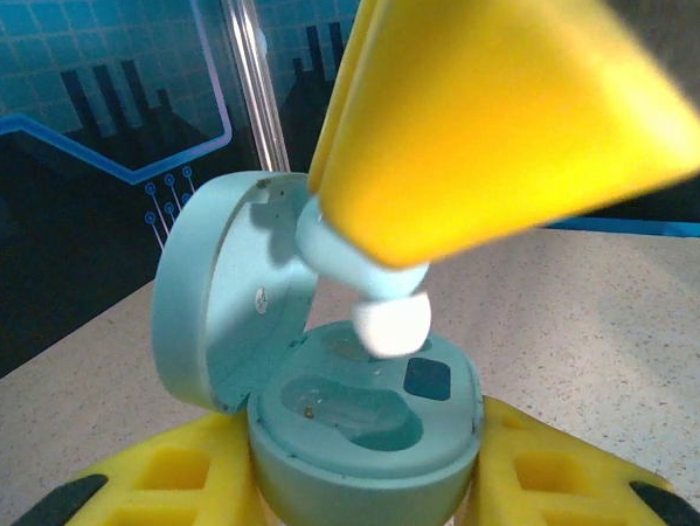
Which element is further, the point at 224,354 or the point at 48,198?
the point at 48,198

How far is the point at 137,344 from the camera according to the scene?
540 mm

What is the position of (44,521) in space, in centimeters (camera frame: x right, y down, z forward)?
(-4.1, 3.5, 6.2)

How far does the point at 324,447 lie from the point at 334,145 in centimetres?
4.0

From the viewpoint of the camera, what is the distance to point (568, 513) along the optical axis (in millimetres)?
60

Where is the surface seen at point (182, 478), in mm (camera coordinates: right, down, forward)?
(-26, 33, 70)

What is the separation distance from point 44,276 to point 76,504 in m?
0.595

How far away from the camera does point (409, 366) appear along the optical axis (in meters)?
0.085

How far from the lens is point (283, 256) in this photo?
0.330 feet

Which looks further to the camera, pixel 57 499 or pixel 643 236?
pixel 643 236

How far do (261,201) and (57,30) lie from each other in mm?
632

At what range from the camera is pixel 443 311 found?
502mm

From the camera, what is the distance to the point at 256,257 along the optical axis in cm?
9.0

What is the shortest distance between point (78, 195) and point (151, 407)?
1.014 feet

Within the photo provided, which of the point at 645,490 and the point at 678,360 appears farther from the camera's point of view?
the point at 678,360

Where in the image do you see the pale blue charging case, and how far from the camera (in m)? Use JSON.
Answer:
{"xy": [359, 451], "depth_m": 0.062}

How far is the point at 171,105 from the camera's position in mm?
690

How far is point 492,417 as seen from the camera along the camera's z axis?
0.082m
